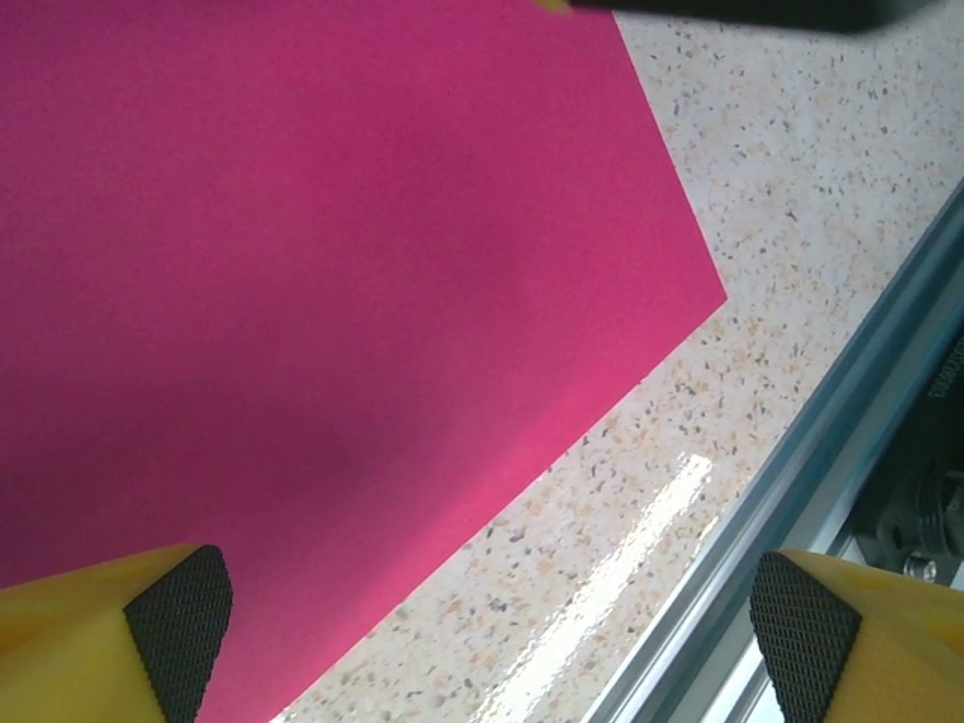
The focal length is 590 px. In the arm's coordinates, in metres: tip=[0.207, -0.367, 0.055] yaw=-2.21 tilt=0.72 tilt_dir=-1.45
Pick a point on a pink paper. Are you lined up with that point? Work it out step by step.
Pink paper: pixel (339, 256)
Where the gripper would land, going straight down: (384, 515)
Gap right in the picture ≈ -0.010 m
Gap up in the picture ≈ 0.056 m
Picture right, in the arm's axes = (cos(yaw), sin(yaw)) = (cos(-2.21), sin(-2.21)) = (-0.597, -0.803)
Picture up, in the arm's axes = (-sin(yaw), cos(yaw)) = (0.803, -0.597)
Move = gap right · picture right + gap up · picture up = -0.010 · (-0.597, -0.803) + 0.056 · (0.803, -0.597) = (0.051, -0.025) m
Target = tip + move = (0.207, -0.367) + (0.051, -0.025) = (0.258, -0.392) m
Length of the move = √(0.051² + (-0.025)²) = 0.057 m
Lined up (within 0.02 m)? 0.057 ≥ 0.02, so no
